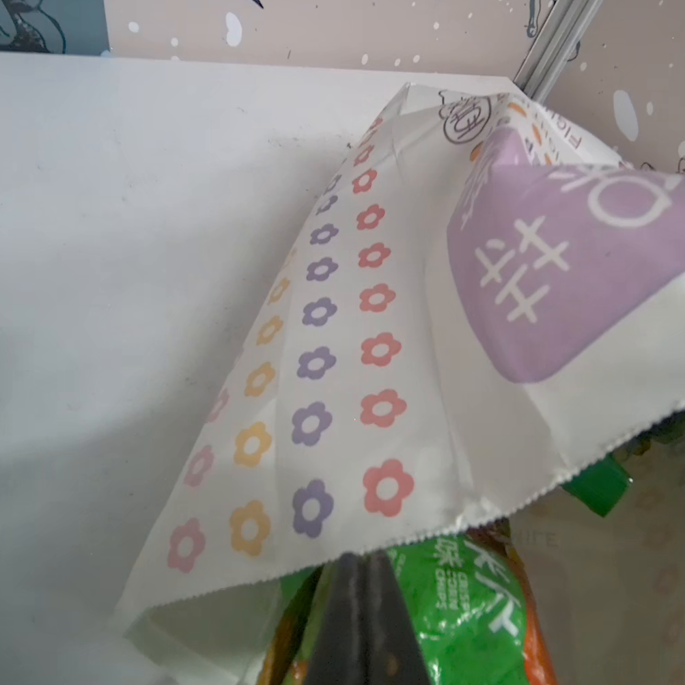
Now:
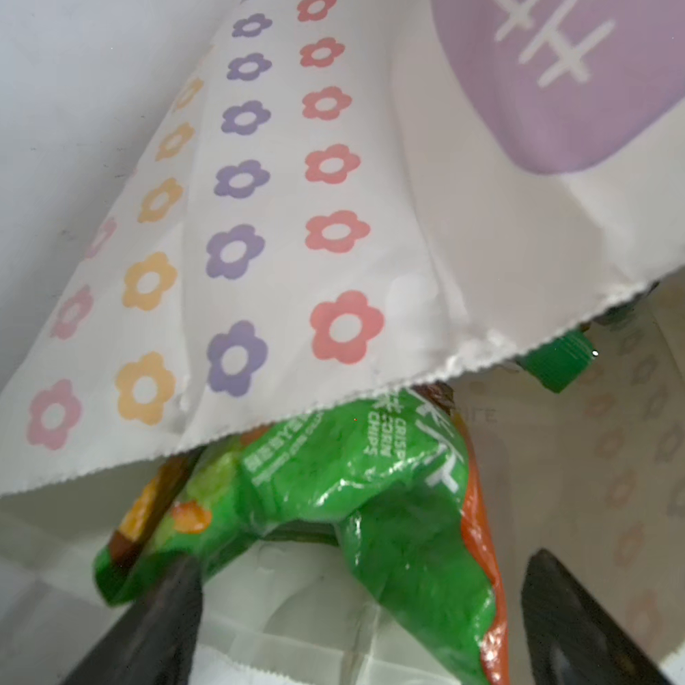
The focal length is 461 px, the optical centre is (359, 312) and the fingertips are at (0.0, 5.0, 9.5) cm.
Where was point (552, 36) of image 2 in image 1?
[513, 289]
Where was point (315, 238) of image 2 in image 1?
[367, 414]
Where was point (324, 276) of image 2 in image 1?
[373, 446]
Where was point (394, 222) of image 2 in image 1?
[424, 400]
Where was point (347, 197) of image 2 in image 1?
[390, 377]
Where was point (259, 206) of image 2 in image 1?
[328, 386]
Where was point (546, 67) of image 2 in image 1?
[511, 309]
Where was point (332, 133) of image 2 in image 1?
[380, 323]
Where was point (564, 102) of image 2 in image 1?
[523, 334]
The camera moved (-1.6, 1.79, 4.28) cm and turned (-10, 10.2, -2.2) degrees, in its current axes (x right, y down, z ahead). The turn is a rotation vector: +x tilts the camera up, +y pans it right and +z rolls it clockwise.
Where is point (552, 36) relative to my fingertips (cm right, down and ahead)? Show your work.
Match in image 1: (513, 289)
Lens distortion: small, but non-square pixels can throw off triangulation
Depth: about 8.1 cm
Right of the camera: about 3.4 cm
Down from the camera: about -4.5 cm
From the fingertips = (right, down, depth) - fingertips = (3.4, -4.5, 8.1) - (0.0, 5.0, 9.5) = (3.4, -9.5, -1.4) cm
Between the fingers? no
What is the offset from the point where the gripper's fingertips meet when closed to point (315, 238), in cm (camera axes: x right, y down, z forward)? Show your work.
Match in image 1: (367, 414)
Lens distortion: small, but non-square pixels can throw off triangulation
Depth: about 9.5 cm
Right of the camera = (x - centre x) * depth / focal length = (315 - 359) * 9.5 / 461 = -0.9 cm
Down from the camera = (y - centre y) * depth / focal length = (238 - 312) * 9.5 / 461 = -1.5 cm
From the fingertips = (right, down, depth) - fingertips = (-0.9, -1.5, 9.5) - (0.0, 5.0, 9.5) = (-0.9, -6.5, 0.0) cm
Between the fingers? no
